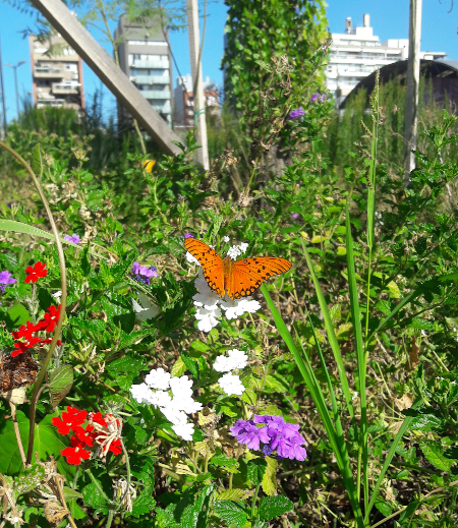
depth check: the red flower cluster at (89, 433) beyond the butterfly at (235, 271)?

No.

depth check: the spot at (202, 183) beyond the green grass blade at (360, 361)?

Yes.

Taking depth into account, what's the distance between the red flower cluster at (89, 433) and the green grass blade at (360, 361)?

16.6 cm.

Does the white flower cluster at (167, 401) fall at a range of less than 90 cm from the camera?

Yes.

